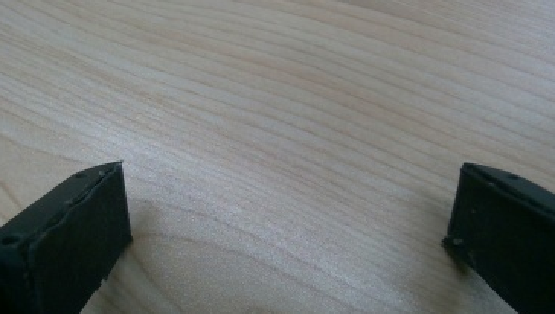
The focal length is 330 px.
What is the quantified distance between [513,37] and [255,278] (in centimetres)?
15.3

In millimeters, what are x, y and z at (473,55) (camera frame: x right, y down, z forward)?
(84, -44, 147)

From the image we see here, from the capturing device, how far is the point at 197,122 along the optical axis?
4.86 inches

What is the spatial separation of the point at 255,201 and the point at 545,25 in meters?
0.158

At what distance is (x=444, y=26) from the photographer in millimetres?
154

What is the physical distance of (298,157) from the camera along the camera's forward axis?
118mm

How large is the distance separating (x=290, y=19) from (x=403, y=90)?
0.197ft

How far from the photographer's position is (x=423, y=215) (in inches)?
4.34

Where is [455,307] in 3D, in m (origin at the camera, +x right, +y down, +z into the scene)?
(0.050, 0.043, 0.097)

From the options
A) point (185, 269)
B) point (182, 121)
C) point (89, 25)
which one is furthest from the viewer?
point (89, 25)

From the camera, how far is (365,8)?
6.24 inches

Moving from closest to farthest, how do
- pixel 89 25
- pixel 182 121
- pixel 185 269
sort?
pixel 185 269, pixel 182 121, pixel 89 25

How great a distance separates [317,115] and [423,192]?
46mm

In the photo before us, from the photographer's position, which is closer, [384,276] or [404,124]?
[384,276]

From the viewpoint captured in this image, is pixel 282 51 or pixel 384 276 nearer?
pixel 384 276

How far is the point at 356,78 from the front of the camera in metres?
0.138

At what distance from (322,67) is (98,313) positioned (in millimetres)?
117

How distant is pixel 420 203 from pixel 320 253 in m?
0.038

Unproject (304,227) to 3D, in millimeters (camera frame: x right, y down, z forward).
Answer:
(8, 22, 106)

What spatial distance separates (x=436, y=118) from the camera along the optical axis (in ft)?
0.427

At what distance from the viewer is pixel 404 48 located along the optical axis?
14.7cm

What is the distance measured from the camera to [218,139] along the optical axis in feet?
0.394
